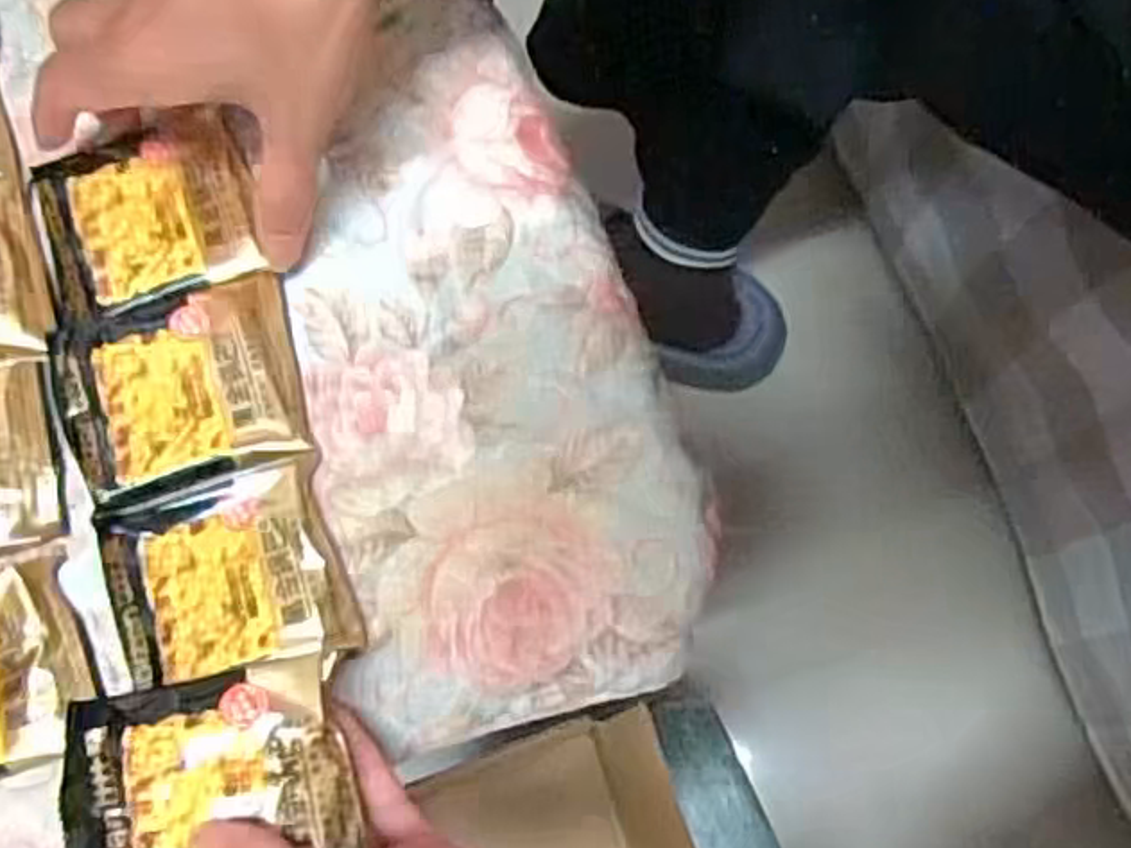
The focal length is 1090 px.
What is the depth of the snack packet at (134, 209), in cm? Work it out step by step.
Endpoints: (48, 252), (251, 186)
True size ≈ 8.5 cm
Apparent size = √((251 - 48)² + (252 - 186)²) = 213 px
Depth = focal length × true size / apparent size = 1090 × 8.5 / 213 = 43.5 cm
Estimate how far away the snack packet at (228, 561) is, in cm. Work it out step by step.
Endpoints: (105, 602), (339, 555)
True size ≈ 8.6 cm
Apparent size = √((339 - 105)² + (602 - 555)²) = 239 px
Depth = focal length × true size / apparent size = 1090 × 8.6 / 239 = 39.2 cm
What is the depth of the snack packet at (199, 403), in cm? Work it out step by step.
Endpoints: (62, 423), (297, 354)
True size ≈ 9.2 cm
Apparent size = √((297 - 62)² + (423 - 354)²) = 245 px
Depth = focal length × true size / apparent size = 1090 × 9.2 / 245 = 40.9 cm
